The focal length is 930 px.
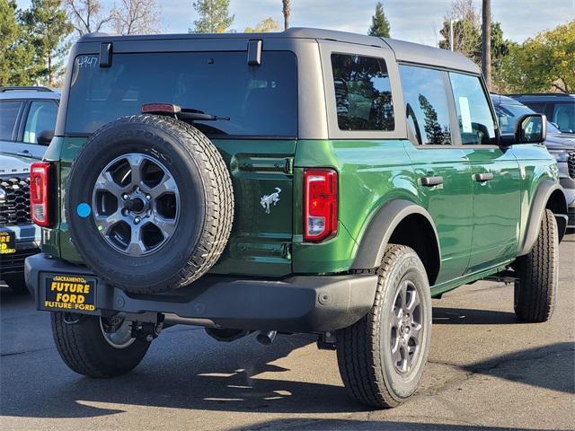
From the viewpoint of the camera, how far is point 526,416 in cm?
490

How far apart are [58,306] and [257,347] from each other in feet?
6.41

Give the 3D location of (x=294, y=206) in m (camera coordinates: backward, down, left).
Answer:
(-4.57, -0.04, -0.03)

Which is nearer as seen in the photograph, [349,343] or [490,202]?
[349,343]

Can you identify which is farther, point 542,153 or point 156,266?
point 542,153

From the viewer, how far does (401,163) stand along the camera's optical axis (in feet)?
17.0

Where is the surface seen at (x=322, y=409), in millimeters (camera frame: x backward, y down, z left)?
(-5062, 1058, -189)

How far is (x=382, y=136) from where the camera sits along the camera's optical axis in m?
5.15

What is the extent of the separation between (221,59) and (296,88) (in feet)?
1.55

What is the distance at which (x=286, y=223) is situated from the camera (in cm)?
461

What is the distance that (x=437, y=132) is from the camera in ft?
19.3

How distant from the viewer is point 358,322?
188 inches

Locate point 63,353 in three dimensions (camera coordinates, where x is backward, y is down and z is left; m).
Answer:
(-5.56, 0.83, 1.34)

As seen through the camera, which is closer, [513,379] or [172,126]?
[172,126]

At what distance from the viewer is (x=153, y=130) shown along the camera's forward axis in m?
4.50

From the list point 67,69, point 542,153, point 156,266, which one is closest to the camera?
point 156,266

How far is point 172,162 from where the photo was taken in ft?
14.6

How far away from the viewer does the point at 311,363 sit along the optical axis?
6078 mm

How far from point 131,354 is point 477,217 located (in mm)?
2413

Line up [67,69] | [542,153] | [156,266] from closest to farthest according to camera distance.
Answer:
[156,266] → [67,69] → [542,153]

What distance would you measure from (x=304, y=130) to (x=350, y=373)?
4.24ft

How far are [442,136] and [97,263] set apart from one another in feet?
7.98

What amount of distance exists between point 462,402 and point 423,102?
1.85 metres
